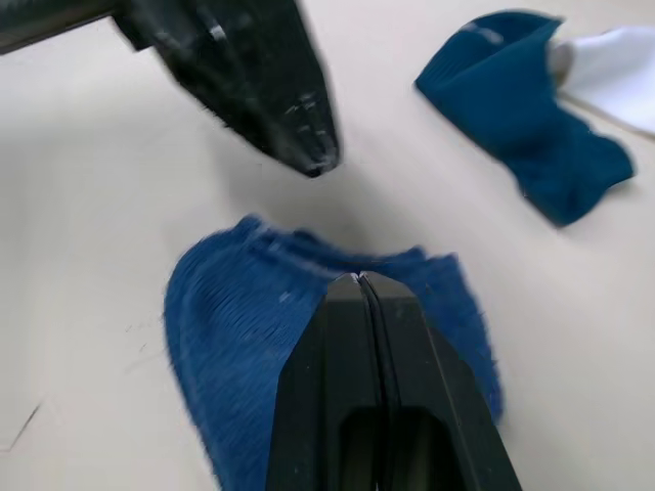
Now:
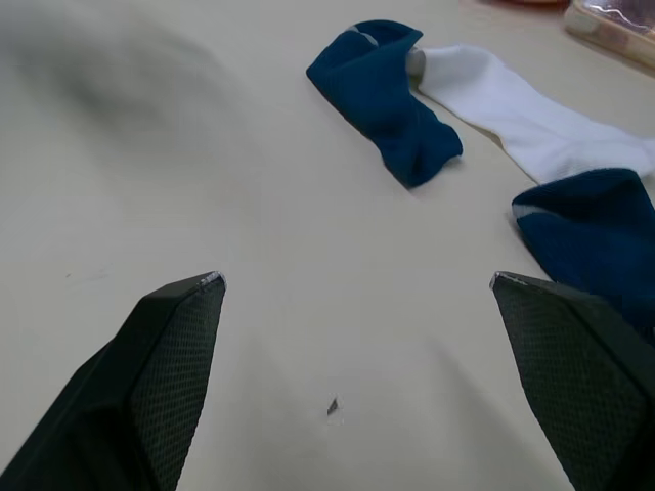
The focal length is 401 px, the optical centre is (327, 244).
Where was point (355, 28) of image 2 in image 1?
[473, 24]
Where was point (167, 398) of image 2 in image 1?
on the gripper
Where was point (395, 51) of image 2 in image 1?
[528, 49]
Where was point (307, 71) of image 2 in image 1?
[415, 82]
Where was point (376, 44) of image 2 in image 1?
[502, 42]
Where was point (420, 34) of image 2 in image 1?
[558, 24]
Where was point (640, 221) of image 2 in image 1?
out of view
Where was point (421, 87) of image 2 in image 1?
[564, 88]
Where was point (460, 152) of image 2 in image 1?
[630, 175]
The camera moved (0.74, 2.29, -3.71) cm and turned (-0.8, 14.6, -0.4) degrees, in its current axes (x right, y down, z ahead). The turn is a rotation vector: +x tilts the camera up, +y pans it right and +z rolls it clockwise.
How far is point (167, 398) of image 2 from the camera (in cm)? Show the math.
Match in image 1: it moves with the camera, so can't triangulate
Depth by eye ≈ 6.7 cm
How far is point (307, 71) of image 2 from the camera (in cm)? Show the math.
Match in image 1: (415, 82)
Lens distortion: small
Corrected for the turn = (415, 82) rotated by (0.8, -14.6, 0.4) degrees = (313, 79)
Shift in y = 79 - 71 = 8 px, too small to triangulate
Depth by eye ≈ 28.6 cm
